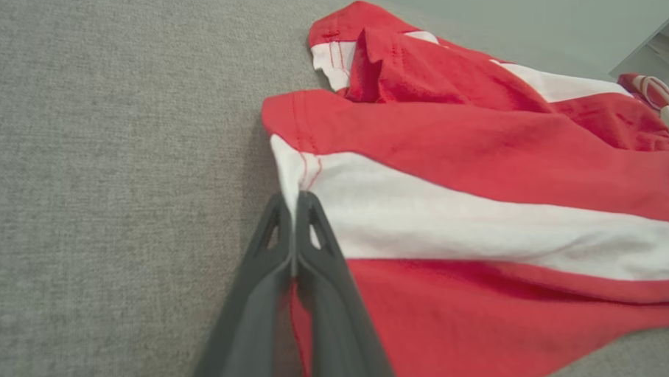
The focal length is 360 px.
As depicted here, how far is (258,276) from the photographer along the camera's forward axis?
0.072m

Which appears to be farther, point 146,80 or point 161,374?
point 146,80

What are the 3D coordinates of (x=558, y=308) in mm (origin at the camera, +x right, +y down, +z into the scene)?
(85, 46, 148)

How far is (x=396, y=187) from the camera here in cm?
13.3

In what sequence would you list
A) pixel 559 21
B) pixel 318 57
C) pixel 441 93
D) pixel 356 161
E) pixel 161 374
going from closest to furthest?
pixel 161 374, pixel 356 161, pixel 441 93, pixel 318 57, pixel 559 21

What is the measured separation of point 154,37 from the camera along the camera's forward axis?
164 millimetres

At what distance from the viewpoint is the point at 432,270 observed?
134mm

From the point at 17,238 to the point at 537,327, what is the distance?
0.570 ft

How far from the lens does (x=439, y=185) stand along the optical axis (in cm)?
14.3

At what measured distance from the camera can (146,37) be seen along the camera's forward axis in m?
0.162

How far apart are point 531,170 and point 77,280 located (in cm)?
18.1

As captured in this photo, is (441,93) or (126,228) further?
(441,93)

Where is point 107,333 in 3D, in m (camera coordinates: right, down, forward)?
(-0.061, 0.040, 0.089)

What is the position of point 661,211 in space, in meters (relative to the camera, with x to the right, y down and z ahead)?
(0.155, 0.011, 0.186)

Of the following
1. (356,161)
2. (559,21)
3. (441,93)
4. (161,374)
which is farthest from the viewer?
(559,21)

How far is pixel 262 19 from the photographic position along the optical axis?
0.716ft

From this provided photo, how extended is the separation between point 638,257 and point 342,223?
13.9cm

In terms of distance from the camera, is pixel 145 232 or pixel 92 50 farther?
pixel 92 50

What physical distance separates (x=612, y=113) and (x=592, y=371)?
192 mm

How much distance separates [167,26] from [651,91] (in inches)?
18.67

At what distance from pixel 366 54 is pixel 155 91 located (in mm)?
110

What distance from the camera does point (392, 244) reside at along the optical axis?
124mm

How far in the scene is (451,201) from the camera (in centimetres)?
14.1
